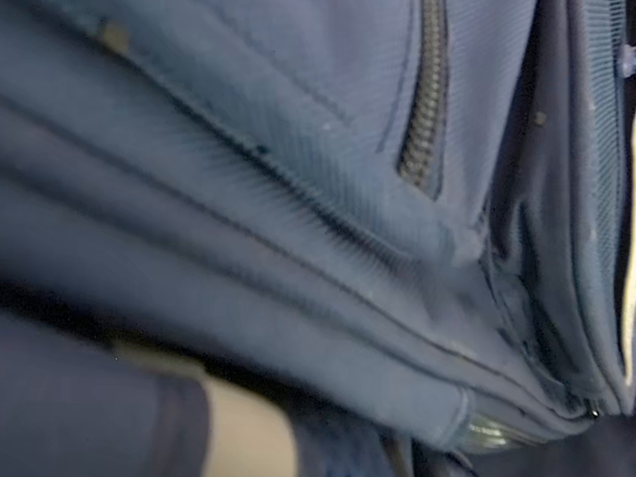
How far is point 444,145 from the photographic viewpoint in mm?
85

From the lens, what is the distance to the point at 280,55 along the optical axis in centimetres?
6.1

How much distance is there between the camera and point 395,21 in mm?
77

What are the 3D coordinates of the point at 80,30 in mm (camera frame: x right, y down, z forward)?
(-23, -19, 51)

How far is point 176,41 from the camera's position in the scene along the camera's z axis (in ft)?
0.176

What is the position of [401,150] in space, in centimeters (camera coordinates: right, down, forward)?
(1.3, -1.3, 7.7)

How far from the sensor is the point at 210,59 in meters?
0.056

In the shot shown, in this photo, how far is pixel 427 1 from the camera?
0.085 m

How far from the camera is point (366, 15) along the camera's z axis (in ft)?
0.236

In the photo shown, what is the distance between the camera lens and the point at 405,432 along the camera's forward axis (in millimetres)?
93

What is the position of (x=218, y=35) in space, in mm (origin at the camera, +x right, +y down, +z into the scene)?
(-11, -21, 56)

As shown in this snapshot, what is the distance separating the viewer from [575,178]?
0.359ft
